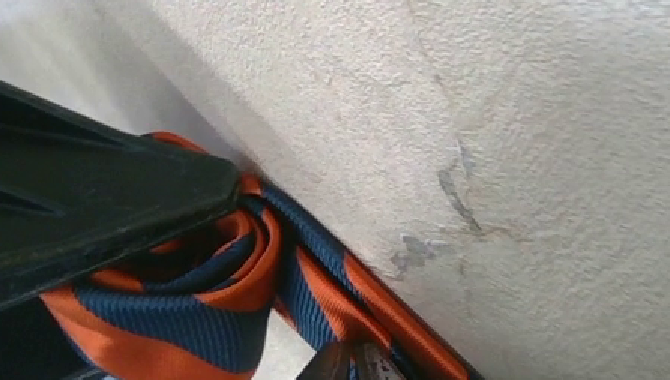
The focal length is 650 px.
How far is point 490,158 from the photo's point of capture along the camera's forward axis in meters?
0.092

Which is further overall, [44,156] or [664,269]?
[44,156]

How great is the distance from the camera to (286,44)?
4.77 inches

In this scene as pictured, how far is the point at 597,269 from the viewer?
0.087m

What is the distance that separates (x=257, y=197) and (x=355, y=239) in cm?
3.1

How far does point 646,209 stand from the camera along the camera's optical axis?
76 millimetres

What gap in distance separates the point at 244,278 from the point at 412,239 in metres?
0.044

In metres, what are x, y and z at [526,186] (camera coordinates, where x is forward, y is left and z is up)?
(0.090, -0.027, 0.000)

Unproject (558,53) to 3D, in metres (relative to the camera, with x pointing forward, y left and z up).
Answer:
(0.075, -0.026, 0.016)

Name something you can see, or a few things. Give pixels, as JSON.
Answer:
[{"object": "tie", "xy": [165, 326]}]

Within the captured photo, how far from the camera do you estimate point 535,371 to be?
10.9 centimetres

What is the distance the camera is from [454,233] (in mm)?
108

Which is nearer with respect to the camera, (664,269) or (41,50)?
(664,269)

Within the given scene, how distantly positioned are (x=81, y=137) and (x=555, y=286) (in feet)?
0.356

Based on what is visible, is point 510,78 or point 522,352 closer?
point 510,78

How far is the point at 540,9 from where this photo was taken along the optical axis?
0.244 feet

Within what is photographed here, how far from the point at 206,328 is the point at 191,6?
0.070 metres

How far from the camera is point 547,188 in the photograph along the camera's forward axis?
0.284 ft
